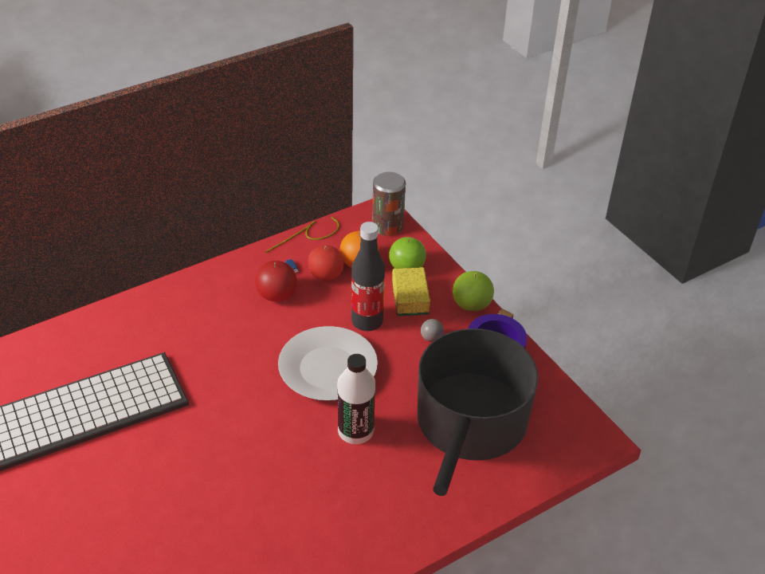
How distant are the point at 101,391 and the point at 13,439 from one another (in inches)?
6.48

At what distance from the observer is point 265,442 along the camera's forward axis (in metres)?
1.790

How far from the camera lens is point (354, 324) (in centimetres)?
199.1

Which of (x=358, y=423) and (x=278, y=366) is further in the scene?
(x=278, y=366)

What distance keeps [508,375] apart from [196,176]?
2.584 ft

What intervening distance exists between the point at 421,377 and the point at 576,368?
1.191 m

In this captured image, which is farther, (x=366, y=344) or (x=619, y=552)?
(x=619, y=552)

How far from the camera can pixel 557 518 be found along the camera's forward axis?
2560 mm

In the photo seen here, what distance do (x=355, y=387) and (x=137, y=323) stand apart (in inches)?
20.13

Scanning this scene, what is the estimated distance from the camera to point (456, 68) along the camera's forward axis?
4.001 meters

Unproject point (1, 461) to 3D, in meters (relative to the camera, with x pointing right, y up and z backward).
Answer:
(-0.624, -0.287, -1.731)

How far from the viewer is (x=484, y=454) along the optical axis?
176.3 cm

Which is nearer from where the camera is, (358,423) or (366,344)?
(358,423)

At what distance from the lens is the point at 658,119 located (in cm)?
299.7

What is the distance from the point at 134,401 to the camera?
6.006 ft

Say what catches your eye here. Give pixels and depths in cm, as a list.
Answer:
- keyboard (88, 409): 181.5 cm

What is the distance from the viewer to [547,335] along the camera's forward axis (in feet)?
9.851

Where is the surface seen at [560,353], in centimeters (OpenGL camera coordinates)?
(49.8, -18.6, -295.3)
